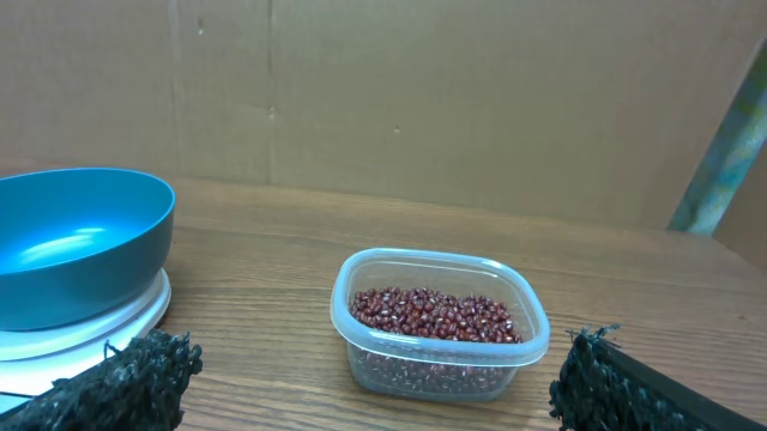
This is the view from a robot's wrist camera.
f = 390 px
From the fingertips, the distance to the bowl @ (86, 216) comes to 38.5cm.
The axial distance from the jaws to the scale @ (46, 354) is 12.6cm.
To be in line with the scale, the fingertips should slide 22.8cm to the left.
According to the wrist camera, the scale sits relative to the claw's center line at 12.6cm down.
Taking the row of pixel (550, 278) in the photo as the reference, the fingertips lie below it.
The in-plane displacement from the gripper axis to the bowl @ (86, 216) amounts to 27.7cm to the left and 8.2cm down.
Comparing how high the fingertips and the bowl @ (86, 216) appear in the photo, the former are lower.
